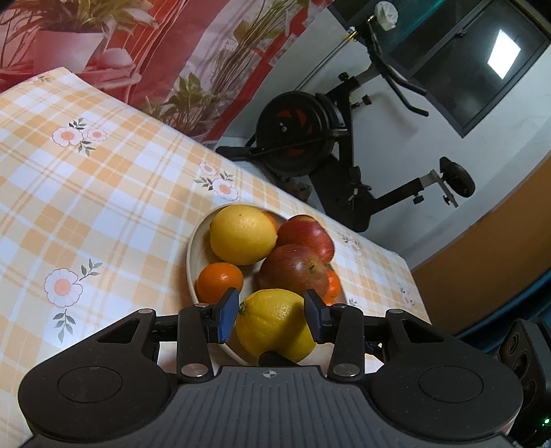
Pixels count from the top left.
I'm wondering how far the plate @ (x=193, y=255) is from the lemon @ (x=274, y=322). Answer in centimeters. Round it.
9 cm

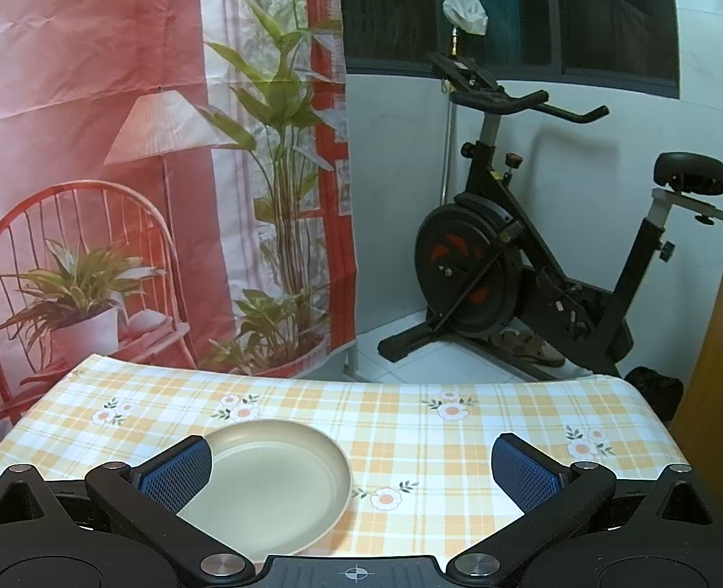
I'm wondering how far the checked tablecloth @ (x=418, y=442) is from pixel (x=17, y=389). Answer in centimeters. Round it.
71 cm

